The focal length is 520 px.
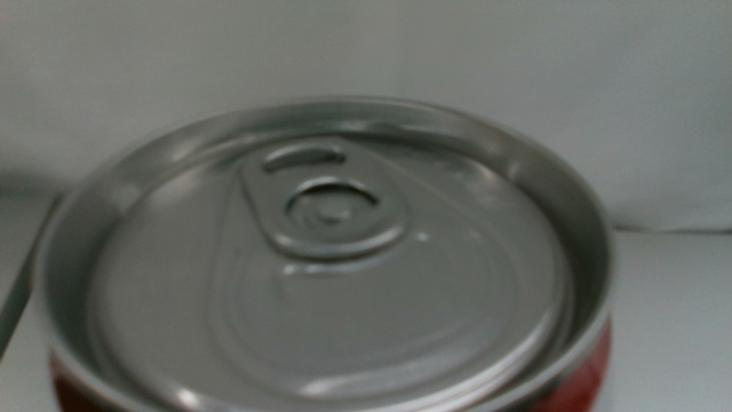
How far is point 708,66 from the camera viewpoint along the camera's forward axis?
11.58 inches

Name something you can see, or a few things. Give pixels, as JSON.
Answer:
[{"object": "red can", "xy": [326, 269]}]

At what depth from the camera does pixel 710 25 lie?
27.1cm

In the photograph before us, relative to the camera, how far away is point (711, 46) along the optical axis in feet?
0.924

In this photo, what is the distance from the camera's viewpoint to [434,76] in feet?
1.006

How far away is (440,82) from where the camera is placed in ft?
1.020

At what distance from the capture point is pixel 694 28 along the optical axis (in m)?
0.271
